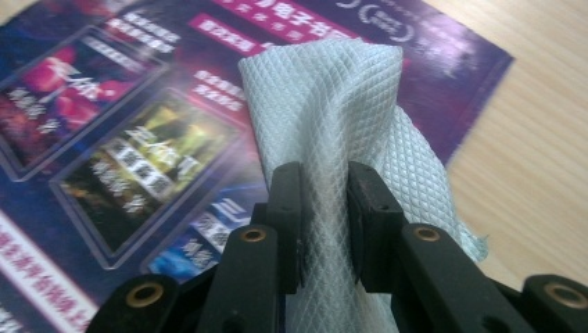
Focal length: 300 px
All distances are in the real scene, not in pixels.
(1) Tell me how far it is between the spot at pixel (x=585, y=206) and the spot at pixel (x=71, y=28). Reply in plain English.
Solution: It's about 0.244 meters.
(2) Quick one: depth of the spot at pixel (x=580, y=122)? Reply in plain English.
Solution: Somewhere near 0.153 meters.
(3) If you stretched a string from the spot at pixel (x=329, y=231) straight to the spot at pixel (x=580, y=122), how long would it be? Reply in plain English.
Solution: Roughly 0.160 meters in a straight line.
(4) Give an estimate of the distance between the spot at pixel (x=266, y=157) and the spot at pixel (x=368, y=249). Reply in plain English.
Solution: Straight line: 0.051 meters.
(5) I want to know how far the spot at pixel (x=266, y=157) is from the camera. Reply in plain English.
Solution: Maybe 0.109 meters.
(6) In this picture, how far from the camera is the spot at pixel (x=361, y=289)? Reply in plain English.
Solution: 0.082 meters.
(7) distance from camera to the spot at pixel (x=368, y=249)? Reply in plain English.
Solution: The depth is 0.073 meters.
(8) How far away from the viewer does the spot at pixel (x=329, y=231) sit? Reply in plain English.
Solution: The spot at pixel (x=329, y=231) sits about 0.081 meters away.
